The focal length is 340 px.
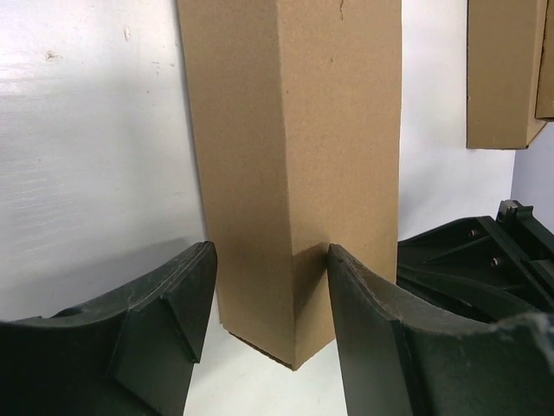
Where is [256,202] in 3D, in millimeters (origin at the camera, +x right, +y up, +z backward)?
(-9, 3, -137)

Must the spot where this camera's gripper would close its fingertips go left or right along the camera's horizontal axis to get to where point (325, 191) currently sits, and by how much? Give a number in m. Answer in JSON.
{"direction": "right", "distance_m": 0.024}

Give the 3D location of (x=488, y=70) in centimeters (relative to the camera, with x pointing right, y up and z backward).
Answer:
(22.7, 15.2, -36.3)

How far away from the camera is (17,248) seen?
0.115m

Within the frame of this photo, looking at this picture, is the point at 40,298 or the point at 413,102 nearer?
the point at 40,298

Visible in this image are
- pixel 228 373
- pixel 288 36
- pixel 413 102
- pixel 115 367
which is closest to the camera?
pixel 115 367

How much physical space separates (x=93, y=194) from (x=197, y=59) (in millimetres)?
68

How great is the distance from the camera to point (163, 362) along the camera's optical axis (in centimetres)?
8.7

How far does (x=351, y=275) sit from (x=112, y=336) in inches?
2.64

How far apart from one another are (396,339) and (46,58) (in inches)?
5.37

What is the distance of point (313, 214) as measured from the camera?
0.140 m

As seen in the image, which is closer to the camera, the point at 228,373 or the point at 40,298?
the point at 40,298

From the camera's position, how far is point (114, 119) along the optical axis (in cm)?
13.1

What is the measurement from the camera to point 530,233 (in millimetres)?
203

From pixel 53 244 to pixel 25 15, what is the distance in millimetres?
77

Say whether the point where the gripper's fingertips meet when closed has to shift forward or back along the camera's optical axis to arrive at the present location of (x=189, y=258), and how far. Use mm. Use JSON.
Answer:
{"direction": "back", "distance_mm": 31}

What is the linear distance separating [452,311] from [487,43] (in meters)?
0.302

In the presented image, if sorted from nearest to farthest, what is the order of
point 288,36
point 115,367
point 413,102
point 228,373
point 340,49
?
point 115,367 < point 288,36 < point 340,49 < point 228,373 < point 413,102

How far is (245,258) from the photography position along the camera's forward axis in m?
0.150

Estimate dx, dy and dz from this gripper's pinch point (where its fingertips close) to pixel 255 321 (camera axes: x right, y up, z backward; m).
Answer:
(-0.007, -0.035, -0.007)

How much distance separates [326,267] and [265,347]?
48mm

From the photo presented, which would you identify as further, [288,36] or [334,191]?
[334,191]

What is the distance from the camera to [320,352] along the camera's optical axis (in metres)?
0.250

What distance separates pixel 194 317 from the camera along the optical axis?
0.384 ft

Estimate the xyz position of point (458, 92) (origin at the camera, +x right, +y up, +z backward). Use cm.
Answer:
(19.6, 13.0, -36.7)

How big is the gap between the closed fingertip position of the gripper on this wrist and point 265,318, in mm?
32

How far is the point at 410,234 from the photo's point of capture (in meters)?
0.329
